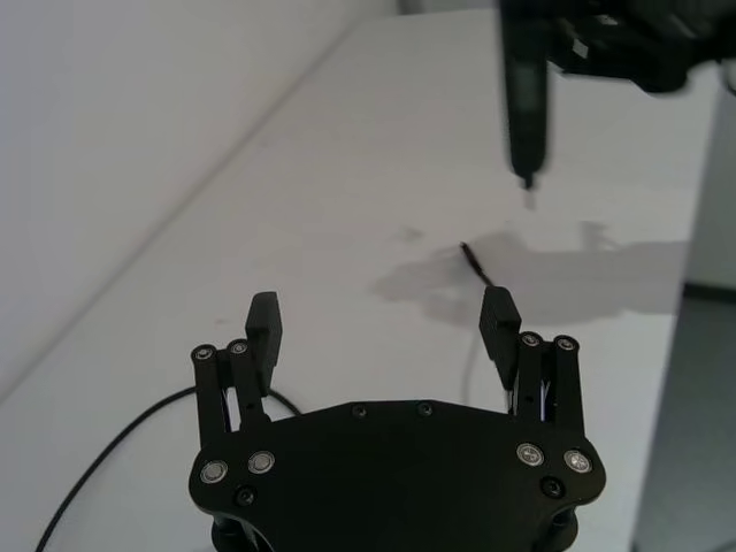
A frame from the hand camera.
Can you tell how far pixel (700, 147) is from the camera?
roughly 44.6 cm
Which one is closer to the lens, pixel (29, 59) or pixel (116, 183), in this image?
pixel (29, 59)
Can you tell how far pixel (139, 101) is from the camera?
roughly 52.0 cm
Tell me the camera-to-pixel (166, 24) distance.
roughly 53.3 cm
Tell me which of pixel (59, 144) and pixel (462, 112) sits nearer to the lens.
pixel (59, 144)
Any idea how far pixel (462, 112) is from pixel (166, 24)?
roughly 37.3 cm
